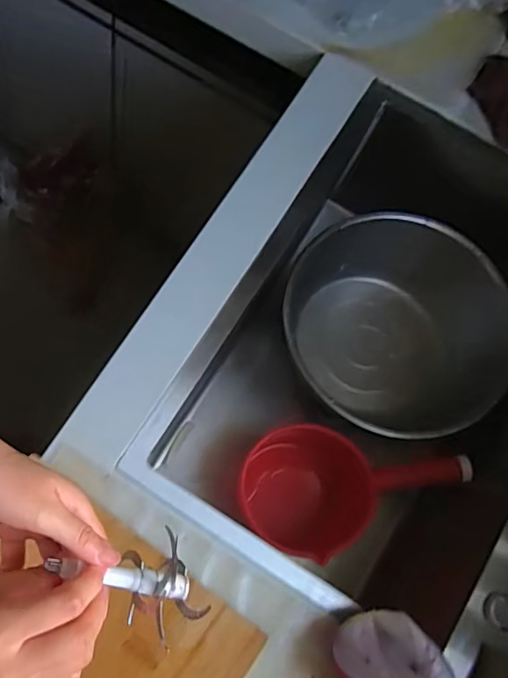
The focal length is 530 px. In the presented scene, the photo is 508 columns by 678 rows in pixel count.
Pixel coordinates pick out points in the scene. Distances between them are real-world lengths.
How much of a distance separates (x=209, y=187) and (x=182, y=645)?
95.0 cm

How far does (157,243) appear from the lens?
1344 mm

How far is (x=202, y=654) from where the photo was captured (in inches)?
18.55

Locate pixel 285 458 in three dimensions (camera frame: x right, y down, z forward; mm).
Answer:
(29, 186, 776)

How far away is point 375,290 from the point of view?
885 mm

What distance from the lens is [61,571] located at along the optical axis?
0.930 ft

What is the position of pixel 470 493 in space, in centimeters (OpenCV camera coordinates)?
(27.3, 22.7, 78.8)

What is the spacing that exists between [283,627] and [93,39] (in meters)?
1.001

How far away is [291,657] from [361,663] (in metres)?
0.076

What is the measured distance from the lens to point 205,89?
0.986 metres

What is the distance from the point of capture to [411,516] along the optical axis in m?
0.816

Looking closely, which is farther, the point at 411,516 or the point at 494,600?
the point at 411,516

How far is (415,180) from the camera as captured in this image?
0.934 metres

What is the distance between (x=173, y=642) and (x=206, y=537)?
4.17 inches

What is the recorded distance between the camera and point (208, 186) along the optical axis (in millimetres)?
1198

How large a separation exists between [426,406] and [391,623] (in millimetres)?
362

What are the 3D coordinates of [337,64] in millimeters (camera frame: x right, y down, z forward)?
(82, -337, 782)

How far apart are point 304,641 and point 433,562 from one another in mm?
324

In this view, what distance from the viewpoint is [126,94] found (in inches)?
42.13
